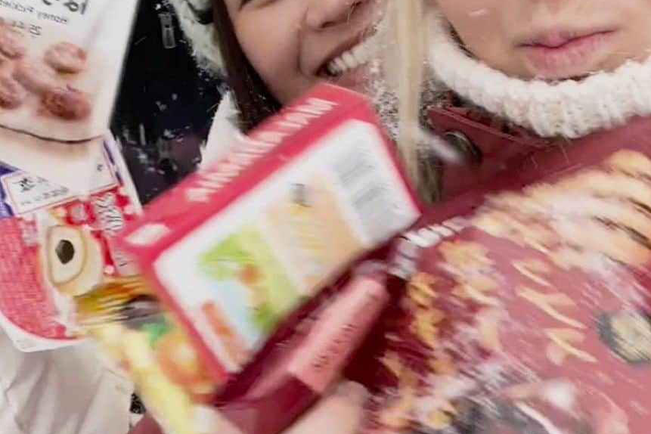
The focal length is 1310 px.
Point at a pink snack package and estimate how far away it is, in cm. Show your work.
Location: (271, 224)
Edges: (172, 314), (378, 128)
Span in the image = √((378 - 172)² + (314 - 128)²) = 278 px
True span ≈ 11.7 cm
Distance = focal length × true span / span in the image = 1310 × 11.7 / 278 = 55.1 cm
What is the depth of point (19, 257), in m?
1.065
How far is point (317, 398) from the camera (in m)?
0.544
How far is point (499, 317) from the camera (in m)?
0.527
